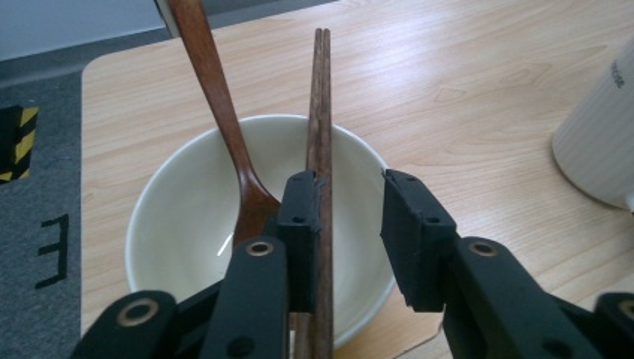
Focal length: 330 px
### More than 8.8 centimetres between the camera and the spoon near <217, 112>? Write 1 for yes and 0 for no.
1

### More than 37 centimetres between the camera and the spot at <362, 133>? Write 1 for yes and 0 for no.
0

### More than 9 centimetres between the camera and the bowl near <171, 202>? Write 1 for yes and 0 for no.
1

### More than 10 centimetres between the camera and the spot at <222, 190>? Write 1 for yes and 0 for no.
1

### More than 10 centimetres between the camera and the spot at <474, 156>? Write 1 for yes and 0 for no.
1

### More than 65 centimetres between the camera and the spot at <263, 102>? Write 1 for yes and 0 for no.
0

